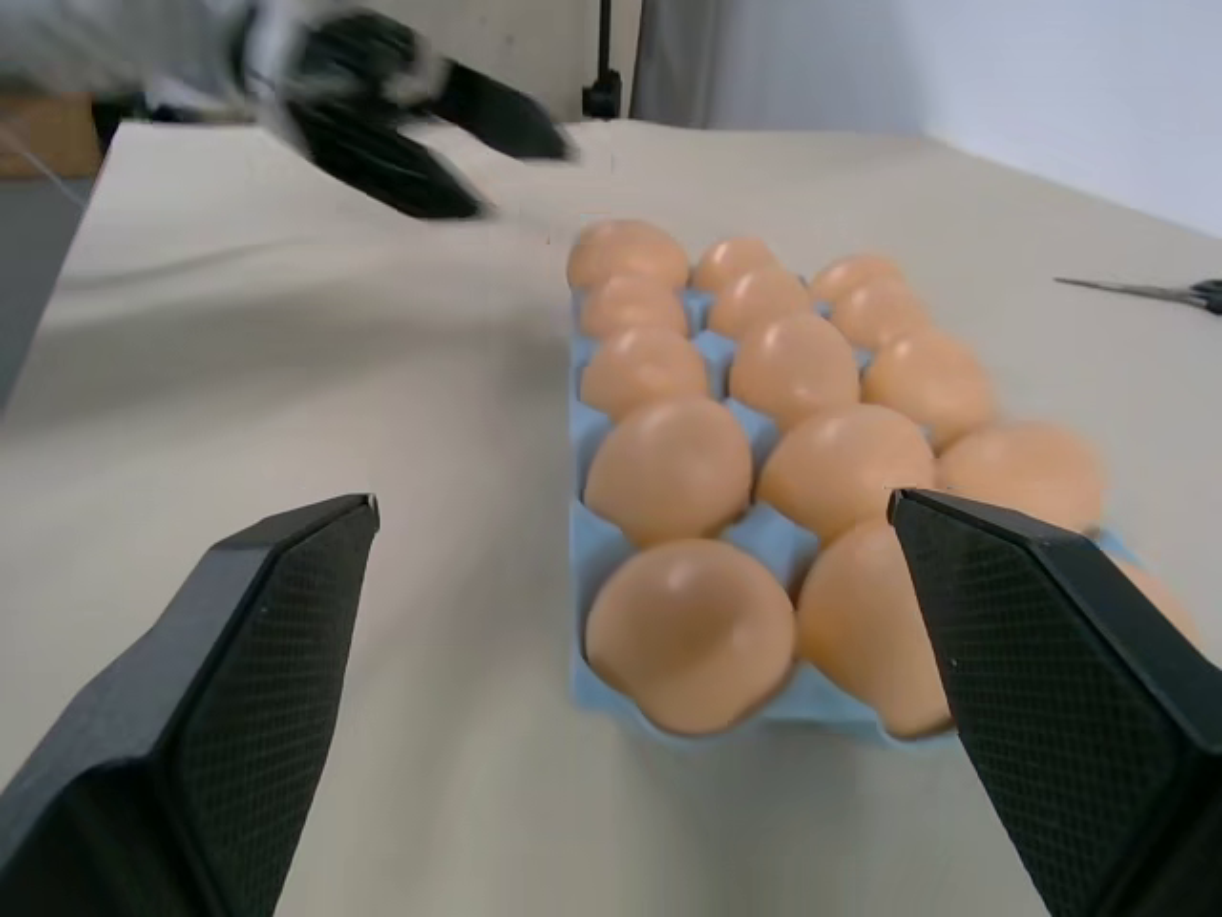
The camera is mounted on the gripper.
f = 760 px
The estimated width of the egg seen at 690,629 is four centimetres.
